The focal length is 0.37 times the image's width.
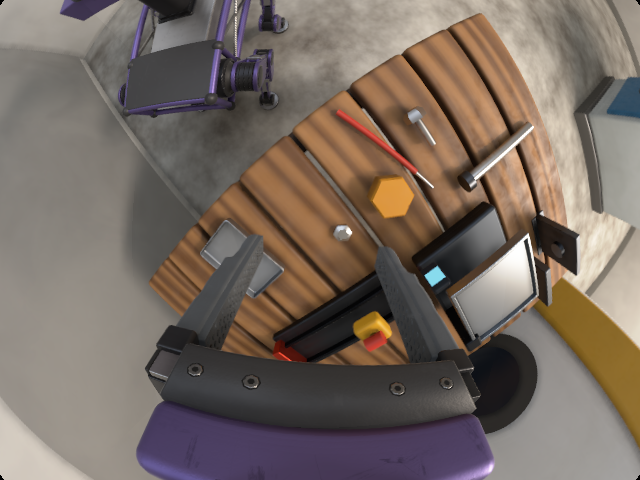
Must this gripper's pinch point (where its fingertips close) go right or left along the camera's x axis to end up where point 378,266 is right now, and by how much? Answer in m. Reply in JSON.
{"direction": "right", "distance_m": 0.040}

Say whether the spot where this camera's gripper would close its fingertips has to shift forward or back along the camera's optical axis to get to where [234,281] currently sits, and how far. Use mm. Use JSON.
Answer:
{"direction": "back", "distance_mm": 61}

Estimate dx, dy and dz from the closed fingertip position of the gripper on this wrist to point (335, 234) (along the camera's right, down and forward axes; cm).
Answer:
(2.4, -1.7, 21.0)

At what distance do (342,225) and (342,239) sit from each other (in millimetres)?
23

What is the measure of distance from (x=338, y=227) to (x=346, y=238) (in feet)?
0.073

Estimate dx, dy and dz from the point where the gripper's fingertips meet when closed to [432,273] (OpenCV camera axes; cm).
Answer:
(16.6, 4.1, 15.6)

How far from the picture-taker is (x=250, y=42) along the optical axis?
0.847m

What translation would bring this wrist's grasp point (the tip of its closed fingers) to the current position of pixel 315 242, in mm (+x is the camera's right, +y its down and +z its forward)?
(-8, -4, 226)

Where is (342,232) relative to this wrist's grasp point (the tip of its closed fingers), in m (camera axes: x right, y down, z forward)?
(0.035, -0.020, 0.205)

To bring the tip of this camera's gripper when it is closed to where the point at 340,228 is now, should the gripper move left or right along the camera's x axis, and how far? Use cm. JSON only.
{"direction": "right", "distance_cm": 3.2}

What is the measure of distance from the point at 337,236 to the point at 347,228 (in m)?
0.020

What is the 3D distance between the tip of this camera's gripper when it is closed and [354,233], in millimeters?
227

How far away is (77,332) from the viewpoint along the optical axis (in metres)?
0.353

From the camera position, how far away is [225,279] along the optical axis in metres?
0.106

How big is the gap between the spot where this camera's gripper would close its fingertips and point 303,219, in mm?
216

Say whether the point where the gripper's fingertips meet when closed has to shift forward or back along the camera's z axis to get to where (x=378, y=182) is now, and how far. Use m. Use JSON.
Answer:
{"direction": "forward", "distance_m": 0.157}

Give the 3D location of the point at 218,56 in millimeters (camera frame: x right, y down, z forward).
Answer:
(-252, -456, 434)

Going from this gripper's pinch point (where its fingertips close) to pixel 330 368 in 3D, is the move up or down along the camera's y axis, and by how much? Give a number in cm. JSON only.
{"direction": "down", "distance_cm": 2.6}

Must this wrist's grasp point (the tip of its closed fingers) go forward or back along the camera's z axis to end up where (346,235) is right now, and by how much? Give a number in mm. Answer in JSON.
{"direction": "forward", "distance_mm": 207}

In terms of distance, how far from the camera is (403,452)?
3.4 centimetres
